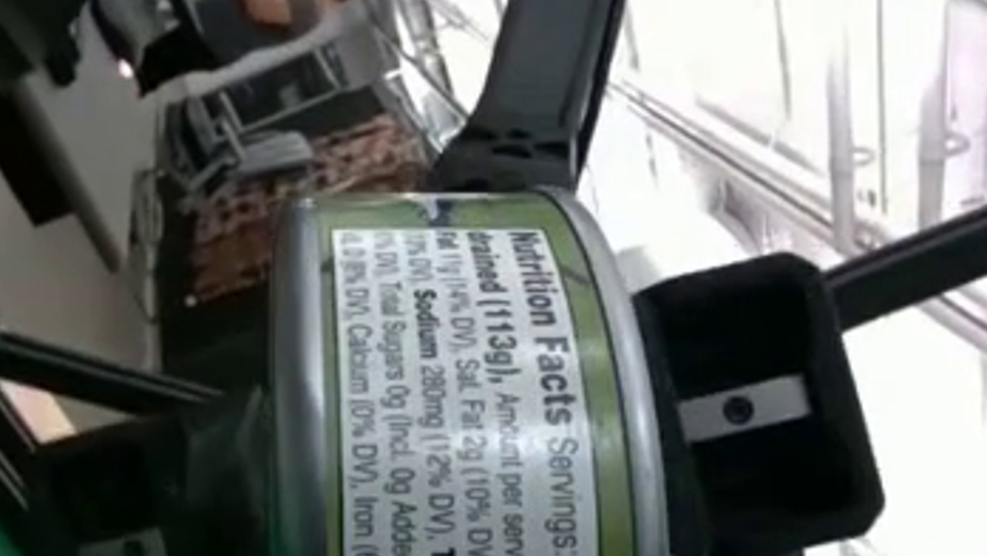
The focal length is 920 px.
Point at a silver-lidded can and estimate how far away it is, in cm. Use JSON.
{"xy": [469, 517], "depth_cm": 7.8}
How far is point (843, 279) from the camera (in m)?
0.577
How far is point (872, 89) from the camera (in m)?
3.486
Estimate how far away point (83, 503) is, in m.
0.227
